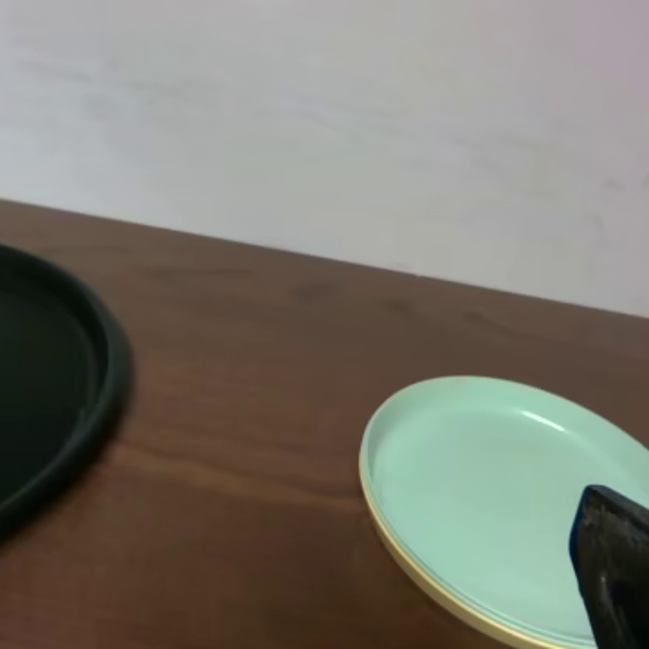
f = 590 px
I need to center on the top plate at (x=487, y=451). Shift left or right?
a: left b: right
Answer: b
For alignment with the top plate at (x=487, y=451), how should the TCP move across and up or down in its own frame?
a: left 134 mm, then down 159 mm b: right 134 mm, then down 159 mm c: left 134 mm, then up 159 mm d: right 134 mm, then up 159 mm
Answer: b
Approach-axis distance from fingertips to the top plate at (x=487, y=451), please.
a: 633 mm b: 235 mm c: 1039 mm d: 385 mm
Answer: b
